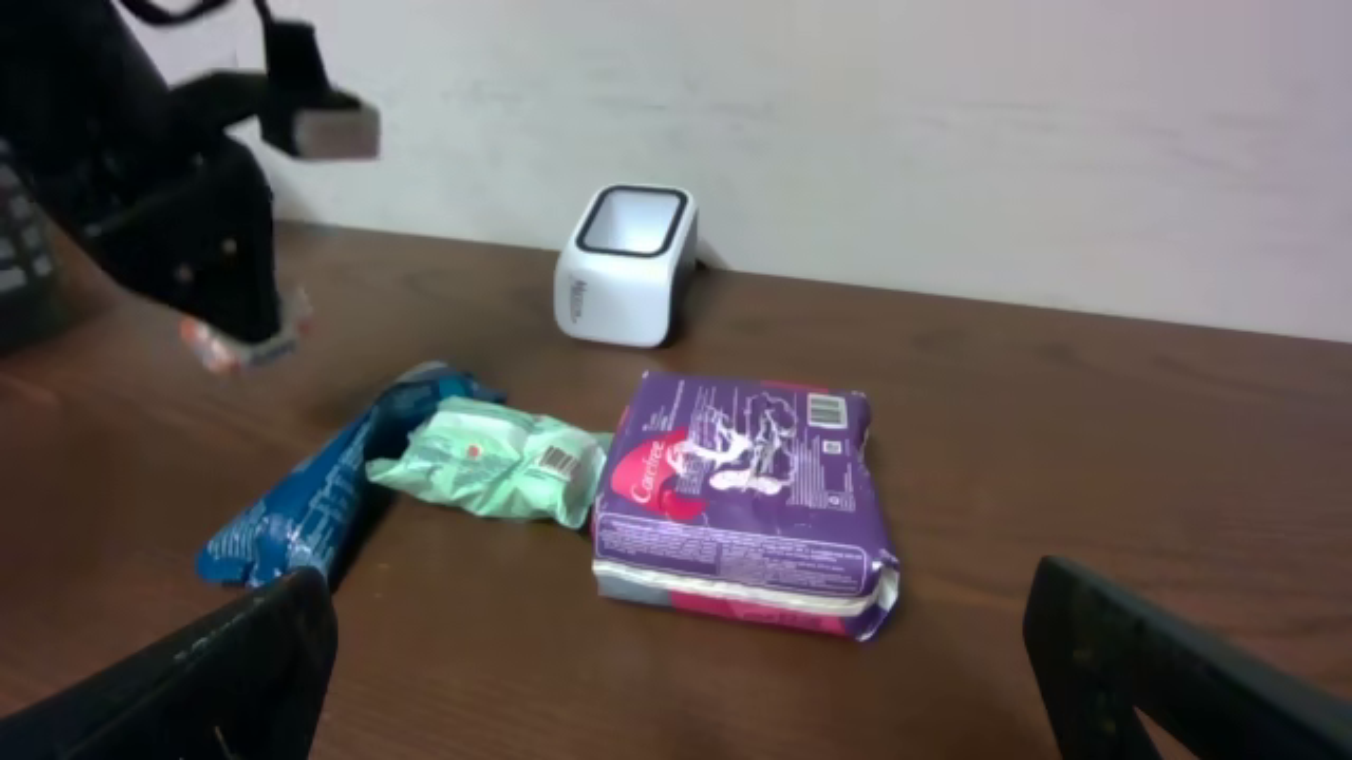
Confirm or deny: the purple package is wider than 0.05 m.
Yes.
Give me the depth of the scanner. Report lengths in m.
0.477 m.
